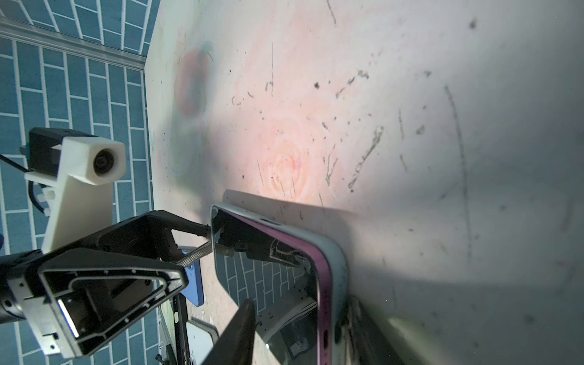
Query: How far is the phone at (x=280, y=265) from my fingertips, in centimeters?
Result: 3.2 cm.
